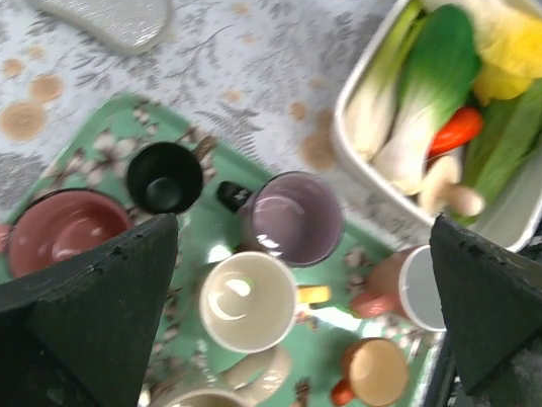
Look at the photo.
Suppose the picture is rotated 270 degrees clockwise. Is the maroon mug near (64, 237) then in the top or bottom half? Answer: bottom
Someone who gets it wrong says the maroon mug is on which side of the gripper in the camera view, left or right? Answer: right
